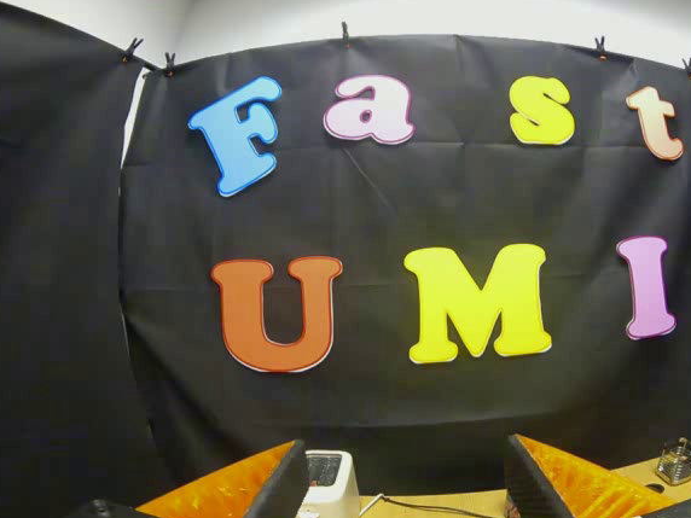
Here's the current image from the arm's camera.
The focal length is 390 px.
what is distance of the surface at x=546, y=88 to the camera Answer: 871 millimetres
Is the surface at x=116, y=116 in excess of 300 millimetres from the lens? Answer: Yes
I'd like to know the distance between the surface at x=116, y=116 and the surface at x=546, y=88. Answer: 1181 millimetres
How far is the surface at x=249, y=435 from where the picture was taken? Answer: 834 millimetres
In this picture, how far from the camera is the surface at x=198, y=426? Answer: 853 millimetres
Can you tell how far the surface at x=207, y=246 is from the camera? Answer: 900 millimetres
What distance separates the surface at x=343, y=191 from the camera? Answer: 885 millimetres
